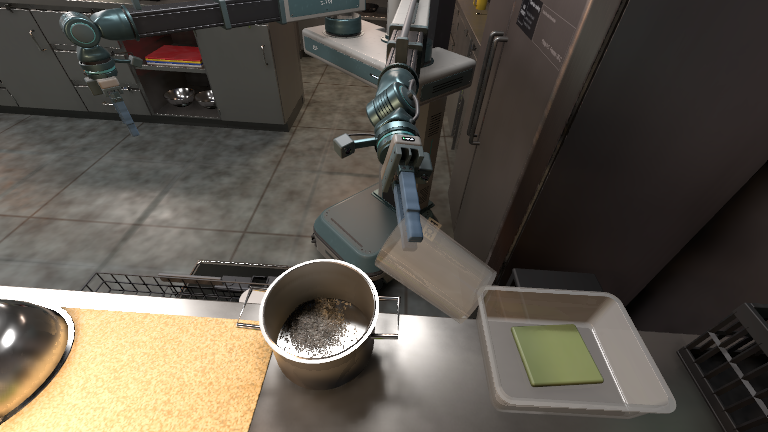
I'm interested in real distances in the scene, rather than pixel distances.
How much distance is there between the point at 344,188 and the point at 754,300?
74.83 inches

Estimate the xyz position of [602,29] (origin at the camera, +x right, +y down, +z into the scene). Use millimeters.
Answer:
(470, -402, 727)

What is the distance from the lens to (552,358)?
1.982ft

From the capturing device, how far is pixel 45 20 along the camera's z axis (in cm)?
221.9

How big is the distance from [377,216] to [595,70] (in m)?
1.10

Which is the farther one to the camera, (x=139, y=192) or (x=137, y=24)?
(x=139, y=192)

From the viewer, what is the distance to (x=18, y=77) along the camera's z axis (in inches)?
98.27

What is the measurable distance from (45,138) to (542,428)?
11.691 ft

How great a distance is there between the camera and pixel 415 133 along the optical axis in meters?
0.49

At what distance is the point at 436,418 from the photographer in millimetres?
540

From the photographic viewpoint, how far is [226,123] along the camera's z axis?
2742 mm

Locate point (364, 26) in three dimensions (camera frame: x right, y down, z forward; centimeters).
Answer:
(-7.5, -72.6, 129.4)

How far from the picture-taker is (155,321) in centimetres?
63.4

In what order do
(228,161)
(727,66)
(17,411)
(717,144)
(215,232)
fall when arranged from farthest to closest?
(228,161) > (215,232) > (717,144) > (727,66) > (17,411)

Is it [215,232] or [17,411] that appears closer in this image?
[17,411]

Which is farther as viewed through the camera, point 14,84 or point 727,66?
point 14,84

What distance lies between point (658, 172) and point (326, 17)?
45.11 inches

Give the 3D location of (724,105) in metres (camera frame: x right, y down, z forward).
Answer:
(0.830, -0.269, 0.824)

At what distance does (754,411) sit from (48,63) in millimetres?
3808

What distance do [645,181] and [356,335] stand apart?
0.95 metres

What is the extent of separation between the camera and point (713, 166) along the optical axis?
3.085 ft

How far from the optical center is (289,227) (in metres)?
1.98

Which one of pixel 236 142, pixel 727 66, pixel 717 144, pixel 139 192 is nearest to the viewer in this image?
pixel 727 66
